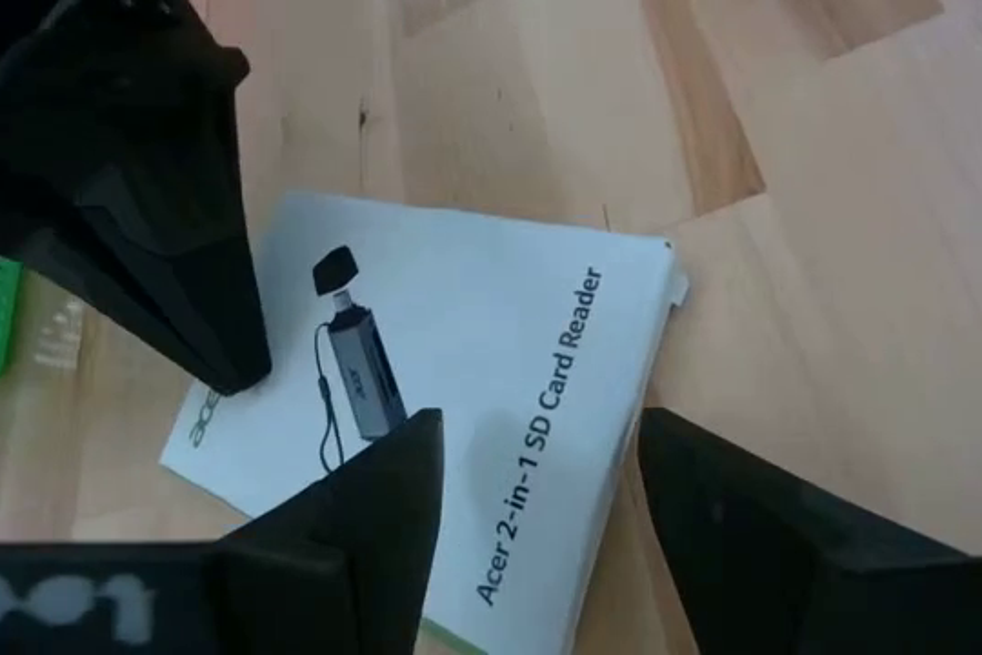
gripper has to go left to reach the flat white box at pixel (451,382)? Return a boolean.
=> True
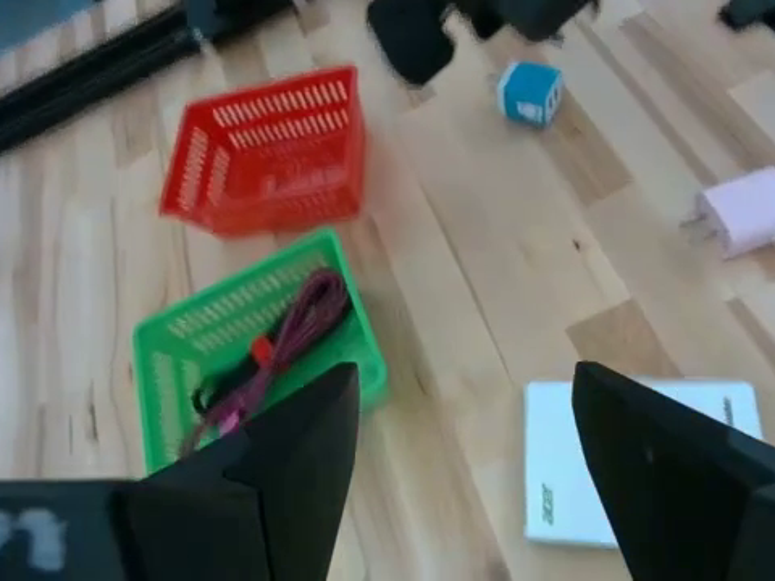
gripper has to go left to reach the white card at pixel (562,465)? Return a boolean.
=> False
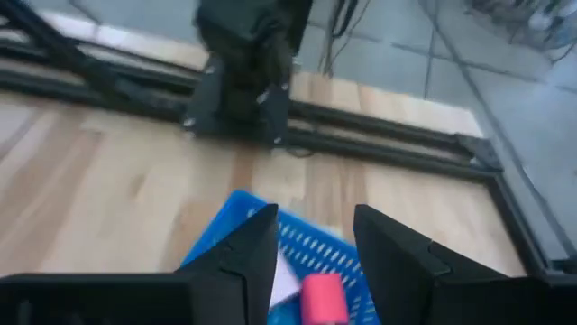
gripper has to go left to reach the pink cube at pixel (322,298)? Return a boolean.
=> False
